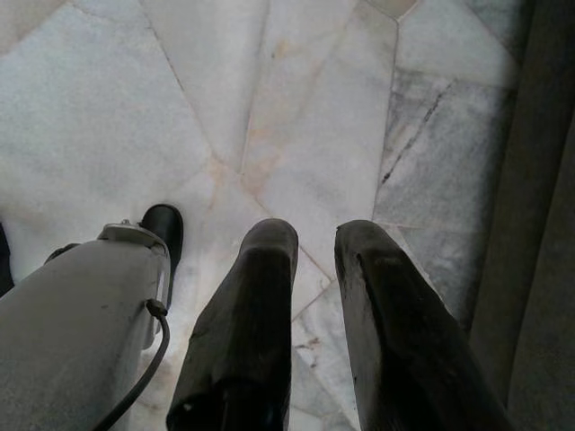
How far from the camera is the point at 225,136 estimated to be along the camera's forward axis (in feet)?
2.05

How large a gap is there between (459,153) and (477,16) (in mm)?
262

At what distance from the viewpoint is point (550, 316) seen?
0.48 m

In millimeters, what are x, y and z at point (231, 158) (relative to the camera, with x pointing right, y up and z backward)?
(-92, 99, -630)

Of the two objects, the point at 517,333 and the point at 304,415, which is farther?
the point at 304,415

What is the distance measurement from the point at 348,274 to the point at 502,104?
777 millimetres

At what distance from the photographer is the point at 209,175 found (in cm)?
62.8

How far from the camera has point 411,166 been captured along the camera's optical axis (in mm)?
682

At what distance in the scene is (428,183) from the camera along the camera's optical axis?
69.1 cm

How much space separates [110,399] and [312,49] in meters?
0.62

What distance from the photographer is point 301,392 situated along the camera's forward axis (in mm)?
717

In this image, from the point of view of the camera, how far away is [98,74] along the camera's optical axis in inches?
23.10

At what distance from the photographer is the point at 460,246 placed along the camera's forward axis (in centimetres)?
71.5

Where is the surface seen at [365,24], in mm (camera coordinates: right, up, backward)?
(147, 344, -644)

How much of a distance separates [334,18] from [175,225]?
0.46 m

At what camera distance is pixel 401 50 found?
2.163 feet

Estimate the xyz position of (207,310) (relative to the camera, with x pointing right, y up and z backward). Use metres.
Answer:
(-0.015, -0.019, -0.071)

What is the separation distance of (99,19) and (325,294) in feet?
2.00

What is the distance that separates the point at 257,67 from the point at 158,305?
0.48 meters

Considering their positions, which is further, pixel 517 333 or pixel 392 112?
pixel 392 112
